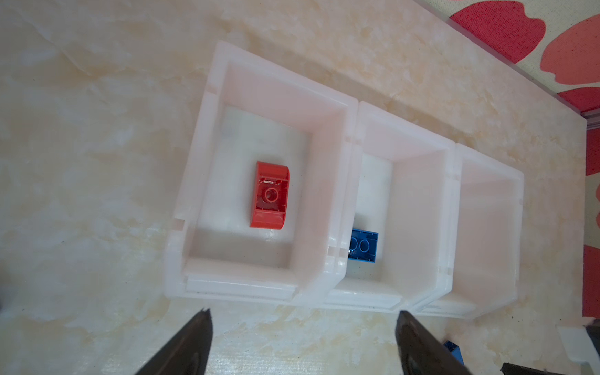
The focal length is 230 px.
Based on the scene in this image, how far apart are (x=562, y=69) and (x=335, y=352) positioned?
649 millimetres

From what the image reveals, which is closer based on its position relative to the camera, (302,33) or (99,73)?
(99,73)

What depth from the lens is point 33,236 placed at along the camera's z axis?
0.602 feet

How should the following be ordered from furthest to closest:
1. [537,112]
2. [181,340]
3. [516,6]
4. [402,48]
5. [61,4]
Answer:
[537,112]
[516,6]
[402,48]
[61,4]
[181,340]

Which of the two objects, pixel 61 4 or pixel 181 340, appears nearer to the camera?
pixel 181 340

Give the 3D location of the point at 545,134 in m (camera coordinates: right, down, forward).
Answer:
(0.480, -0.096, 0.444)

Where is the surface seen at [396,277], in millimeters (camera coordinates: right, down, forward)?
(111, 97, 264)

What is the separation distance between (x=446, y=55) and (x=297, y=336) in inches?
17.01

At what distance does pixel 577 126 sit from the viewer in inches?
19.21

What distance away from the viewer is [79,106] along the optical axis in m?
0.20

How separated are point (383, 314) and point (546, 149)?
18.00 inches

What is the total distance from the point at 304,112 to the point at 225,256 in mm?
152

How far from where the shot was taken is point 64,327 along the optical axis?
0.607 ft

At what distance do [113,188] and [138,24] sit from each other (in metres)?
0.14

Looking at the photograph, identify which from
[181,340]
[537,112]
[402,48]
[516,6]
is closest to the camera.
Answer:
[181,340]

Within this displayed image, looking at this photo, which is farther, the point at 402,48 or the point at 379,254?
the point at 402,48

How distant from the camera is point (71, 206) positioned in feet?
0.63

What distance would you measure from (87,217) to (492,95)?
0.57m

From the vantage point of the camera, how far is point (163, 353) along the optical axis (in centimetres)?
7.1

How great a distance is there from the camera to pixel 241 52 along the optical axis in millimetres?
171

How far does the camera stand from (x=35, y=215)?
7.28 inches

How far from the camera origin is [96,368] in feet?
0.62

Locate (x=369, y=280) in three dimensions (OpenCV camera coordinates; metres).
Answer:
(0.085, 0.106, 0.279)
